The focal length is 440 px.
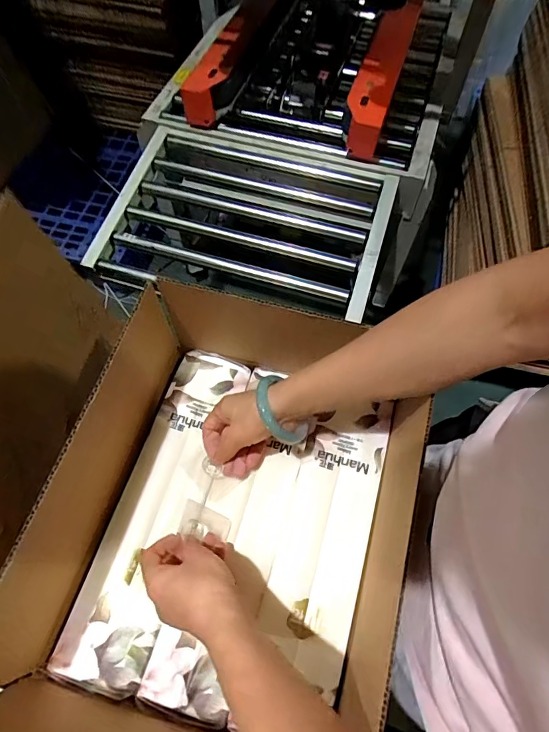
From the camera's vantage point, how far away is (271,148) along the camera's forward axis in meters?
1.014

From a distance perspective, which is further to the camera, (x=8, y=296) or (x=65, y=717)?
(x=8, y=296)

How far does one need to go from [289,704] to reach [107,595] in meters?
0.240

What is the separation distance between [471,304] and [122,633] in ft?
1.393

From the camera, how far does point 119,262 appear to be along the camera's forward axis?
925 millimetres

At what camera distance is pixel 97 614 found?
42.2 centimetres

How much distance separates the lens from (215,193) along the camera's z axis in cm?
109.7

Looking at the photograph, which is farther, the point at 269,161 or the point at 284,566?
the point at 269,161

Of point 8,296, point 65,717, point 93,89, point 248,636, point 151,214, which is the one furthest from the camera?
point 93,89

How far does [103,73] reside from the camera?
4.914ft

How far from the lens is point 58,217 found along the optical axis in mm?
1459

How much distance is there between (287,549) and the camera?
44.9 centimetres

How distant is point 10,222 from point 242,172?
67.2 centimetres

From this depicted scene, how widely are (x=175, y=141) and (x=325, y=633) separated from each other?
1.042 m

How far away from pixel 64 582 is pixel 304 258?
2.290 ft

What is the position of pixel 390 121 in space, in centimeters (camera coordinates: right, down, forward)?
(26.9, -56.8, 101.4)

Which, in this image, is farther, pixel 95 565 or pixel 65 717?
pixel 95 565

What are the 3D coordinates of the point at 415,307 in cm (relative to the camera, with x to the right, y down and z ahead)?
(10.7, -4.5, 33.2)

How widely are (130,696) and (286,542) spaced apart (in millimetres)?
194

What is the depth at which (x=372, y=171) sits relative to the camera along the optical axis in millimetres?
959

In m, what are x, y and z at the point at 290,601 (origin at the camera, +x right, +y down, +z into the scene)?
(0.015, 0.229, 0.423)

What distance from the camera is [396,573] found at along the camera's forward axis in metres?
0.366

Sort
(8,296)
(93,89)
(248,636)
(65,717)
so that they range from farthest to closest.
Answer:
(93,89), (8,296), (65,717), (248,636)
